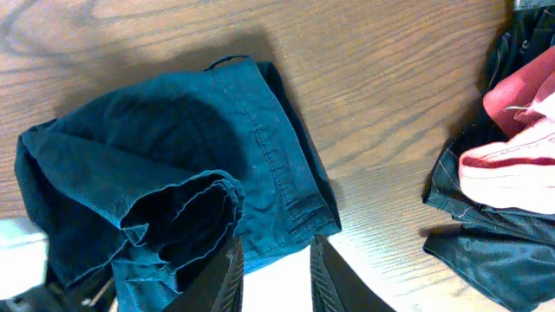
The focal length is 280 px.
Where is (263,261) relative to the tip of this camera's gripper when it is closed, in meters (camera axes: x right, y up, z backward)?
(-0.012, -0.082, -0.213)

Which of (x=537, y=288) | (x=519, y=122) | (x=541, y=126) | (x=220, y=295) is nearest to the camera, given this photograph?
(x=220, y=295)

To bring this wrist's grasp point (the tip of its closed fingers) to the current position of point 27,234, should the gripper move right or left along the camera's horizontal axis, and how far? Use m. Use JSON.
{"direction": "left", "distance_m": 0.171}

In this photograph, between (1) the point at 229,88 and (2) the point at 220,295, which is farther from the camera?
(1) the point at 229,88

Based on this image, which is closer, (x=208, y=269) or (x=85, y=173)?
(x=208, y=269)

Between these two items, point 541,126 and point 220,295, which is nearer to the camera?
point 220,295

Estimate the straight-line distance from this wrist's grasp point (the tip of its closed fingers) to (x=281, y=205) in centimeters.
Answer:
20.5

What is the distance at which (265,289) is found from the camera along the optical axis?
35.8 cm

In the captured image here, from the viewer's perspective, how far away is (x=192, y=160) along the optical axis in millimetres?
299

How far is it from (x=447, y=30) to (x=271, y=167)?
22.8cm

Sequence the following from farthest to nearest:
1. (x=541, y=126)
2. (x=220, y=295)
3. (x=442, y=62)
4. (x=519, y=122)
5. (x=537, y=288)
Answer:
(x=537, y=288)
(x=442, y=62)
(x=519, y=122)
(x=541, y=126)
(x=220, y=295)

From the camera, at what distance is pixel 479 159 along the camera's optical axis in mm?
266

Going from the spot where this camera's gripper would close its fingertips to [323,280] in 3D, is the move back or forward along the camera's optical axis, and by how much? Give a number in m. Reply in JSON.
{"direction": "back", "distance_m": 0.025}

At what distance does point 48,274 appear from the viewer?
0.224m

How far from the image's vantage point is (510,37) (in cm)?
26.5

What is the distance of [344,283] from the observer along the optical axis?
6.5cm

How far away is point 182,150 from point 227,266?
242mm

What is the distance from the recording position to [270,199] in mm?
299

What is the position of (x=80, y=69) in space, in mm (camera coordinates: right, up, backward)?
(-225, 98, -322)

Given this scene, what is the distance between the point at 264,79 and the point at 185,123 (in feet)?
0.313

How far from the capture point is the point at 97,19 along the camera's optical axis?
1.017ft

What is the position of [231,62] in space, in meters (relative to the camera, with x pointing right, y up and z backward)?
(-0.048, 0.101, -0.308)

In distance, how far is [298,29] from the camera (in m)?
0.296

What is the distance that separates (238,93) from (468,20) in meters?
0.244

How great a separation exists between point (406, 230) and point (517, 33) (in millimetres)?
225

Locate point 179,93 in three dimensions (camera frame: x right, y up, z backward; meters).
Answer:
(-0.097, 0.062, -0.285)

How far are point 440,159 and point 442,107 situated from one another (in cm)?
5.6
